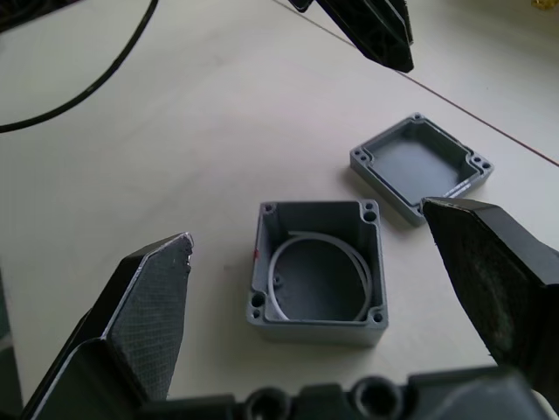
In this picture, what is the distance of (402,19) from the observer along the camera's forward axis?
16.1 cm

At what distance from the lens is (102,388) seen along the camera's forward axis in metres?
0.062

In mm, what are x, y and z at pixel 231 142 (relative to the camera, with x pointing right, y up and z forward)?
(-42, 57, 300)

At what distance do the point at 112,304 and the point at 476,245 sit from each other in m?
0.077

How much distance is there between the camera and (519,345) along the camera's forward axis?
6.4 cm

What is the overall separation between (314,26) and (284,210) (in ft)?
0.938

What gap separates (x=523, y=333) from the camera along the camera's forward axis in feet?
0.206

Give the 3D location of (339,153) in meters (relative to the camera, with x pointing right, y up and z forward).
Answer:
(0.049, 0.044, 0.281)

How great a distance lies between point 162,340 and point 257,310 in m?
0.100

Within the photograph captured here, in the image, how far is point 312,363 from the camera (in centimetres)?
19.2

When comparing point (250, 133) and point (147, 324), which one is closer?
point (147, 324)

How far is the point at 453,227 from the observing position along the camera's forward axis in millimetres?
86

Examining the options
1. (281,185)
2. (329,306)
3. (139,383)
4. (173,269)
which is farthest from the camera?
(281,185)

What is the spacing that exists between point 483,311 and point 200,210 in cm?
21.4

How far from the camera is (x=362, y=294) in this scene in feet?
0.668

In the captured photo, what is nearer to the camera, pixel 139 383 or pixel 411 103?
pixel 139 383

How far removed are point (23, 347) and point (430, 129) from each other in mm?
322

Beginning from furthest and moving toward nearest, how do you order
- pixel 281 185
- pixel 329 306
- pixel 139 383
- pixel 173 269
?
1. pixel 281 185
2. pixel 329 306
3. pixel 173 269
4. pixel 139 383

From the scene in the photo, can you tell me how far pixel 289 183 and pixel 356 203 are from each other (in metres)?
0.080

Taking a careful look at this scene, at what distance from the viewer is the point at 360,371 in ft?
0.616

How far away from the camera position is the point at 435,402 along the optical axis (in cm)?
4.7

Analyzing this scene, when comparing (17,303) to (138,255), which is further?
(17,303)

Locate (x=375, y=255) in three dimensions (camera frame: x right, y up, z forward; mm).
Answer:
(54, -28, 194)
